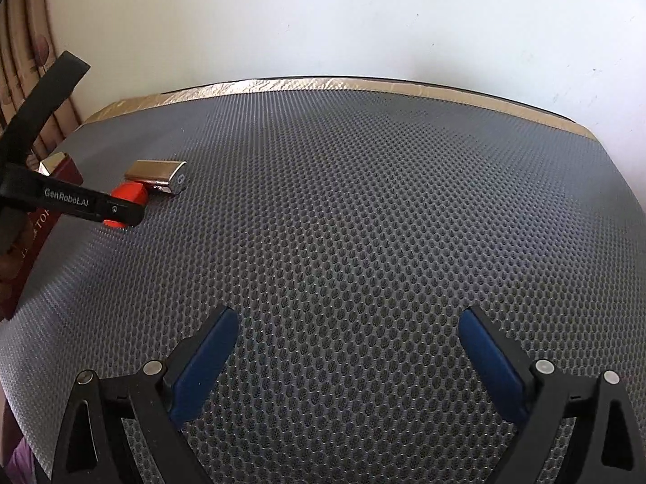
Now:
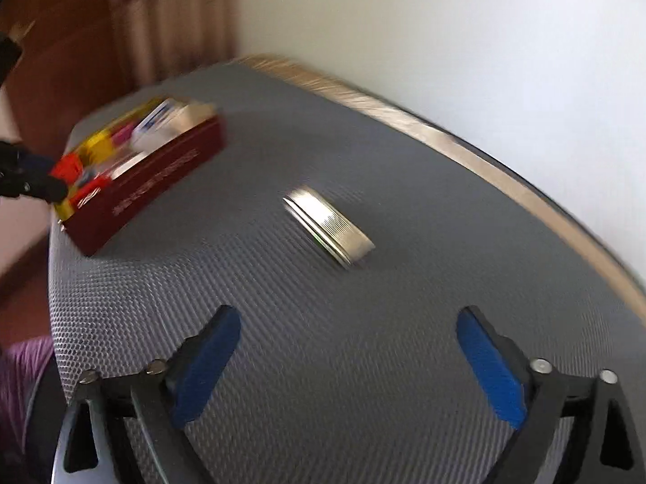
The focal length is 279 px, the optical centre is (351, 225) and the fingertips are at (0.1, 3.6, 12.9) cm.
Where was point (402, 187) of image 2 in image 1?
[223, 127]
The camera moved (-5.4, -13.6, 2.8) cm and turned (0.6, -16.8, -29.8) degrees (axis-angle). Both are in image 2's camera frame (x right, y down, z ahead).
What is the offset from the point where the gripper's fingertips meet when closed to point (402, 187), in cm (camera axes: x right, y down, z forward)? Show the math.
Same point in image 1: (223, 127)
Lens distortion: too large to triangulate
Depth by eye ≈ 36.2 cm
Right of the camera ≈ 6.8 cm
Down from the camera ≈ -5.1 cm
Offset = (right, down, depth) - fingertips = (6.8, -5.1, 36.2) - (0.1, 3.6, 12.9) = (6.7, -8.7, 23.3) cm
Between the fingers? no
